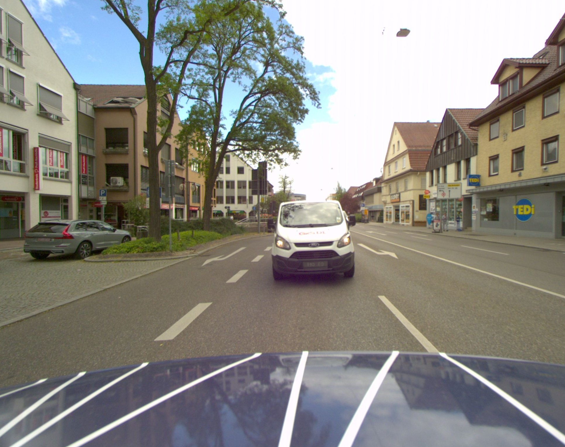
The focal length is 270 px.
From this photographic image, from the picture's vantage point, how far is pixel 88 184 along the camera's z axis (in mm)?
25170

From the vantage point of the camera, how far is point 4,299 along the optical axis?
22.1 feet

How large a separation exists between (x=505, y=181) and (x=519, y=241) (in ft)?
18.5

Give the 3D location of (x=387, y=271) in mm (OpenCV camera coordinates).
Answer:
(3064, 1367, 7422)

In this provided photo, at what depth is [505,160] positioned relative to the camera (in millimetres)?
17046

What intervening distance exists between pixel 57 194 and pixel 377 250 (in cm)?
2258

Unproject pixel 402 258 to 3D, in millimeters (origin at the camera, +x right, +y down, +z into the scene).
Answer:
(4364, 1247, 9228)

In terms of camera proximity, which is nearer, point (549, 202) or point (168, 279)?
point (168, 279)

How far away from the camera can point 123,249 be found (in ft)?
39.1

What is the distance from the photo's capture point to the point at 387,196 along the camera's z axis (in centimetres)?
4299

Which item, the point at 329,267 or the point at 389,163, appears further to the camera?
the point at 389,163

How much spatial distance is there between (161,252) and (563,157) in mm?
20594

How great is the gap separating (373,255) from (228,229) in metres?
13.8

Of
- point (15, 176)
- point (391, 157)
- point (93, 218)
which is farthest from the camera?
point (391, 157)

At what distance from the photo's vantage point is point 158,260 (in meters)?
10.8

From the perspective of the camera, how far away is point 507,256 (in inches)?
365

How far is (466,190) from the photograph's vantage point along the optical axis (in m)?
21.4

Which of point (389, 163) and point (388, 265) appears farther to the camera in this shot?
point (389, 163)

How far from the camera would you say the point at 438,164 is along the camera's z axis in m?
26.0

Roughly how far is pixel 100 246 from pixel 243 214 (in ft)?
190

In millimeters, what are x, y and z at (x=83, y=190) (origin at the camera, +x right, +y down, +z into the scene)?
(-16868, -2847, 24578)

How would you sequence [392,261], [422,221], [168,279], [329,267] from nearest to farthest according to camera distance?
[329,267] → [168,279] → [392,261] → [422,221]

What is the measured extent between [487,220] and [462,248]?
10102 millimetres
